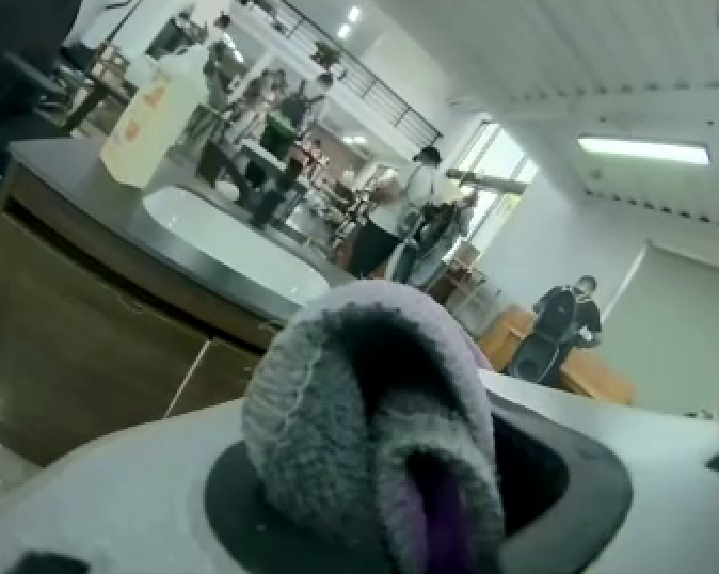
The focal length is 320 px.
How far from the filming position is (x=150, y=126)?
46.1 centimetres

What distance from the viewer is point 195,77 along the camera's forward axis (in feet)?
1.51

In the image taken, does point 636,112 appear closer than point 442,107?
Yes

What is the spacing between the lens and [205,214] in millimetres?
717

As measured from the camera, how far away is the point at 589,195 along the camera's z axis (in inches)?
153.19

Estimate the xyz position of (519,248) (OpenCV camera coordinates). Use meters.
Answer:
(2.558, -0.544, 4.781)

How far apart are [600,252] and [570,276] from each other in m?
0.52

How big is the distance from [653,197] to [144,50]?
18.525 feet

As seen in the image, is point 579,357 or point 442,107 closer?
point 579,357

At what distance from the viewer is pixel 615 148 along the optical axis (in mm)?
2027

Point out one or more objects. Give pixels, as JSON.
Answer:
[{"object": "purple cloth", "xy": [346, 410]}]

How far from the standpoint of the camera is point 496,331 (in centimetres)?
413.2

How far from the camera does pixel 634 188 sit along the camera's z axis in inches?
115.42

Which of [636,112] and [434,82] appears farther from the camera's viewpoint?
[434,82]

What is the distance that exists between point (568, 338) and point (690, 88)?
7.105ft

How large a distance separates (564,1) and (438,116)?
3790 mm

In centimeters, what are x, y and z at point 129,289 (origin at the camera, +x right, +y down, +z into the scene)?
(-34.6, 1.7, 45.0)

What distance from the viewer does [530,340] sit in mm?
2493
